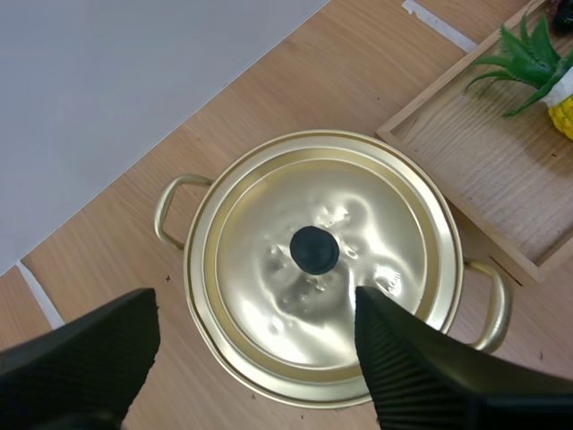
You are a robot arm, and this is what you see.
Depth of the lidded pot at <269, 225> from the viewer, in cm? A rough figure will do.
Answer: 22cm.
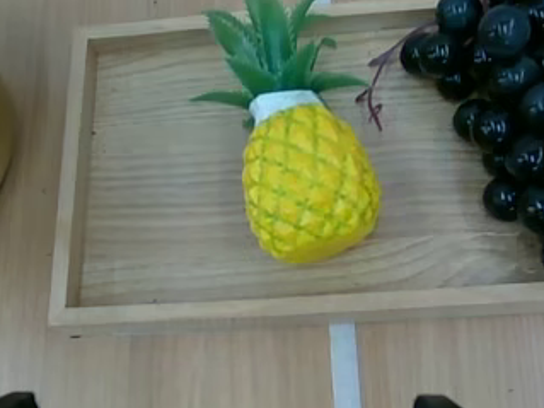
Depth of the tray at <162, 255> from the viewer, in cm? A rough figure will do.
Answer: 32cm.
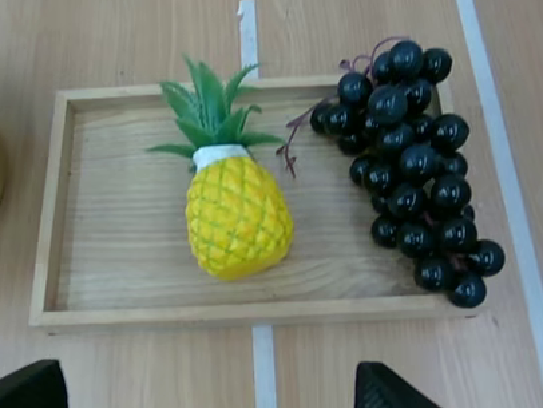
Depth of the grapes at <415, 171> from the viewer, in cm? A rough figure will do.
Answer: 28cm.
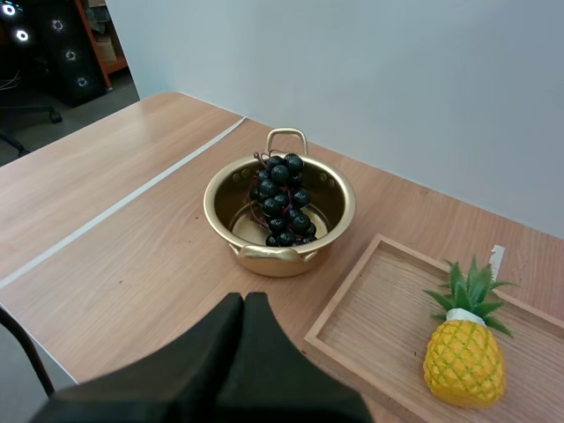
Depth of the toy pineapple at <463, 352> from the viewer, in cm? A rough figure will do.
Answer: 26cm.
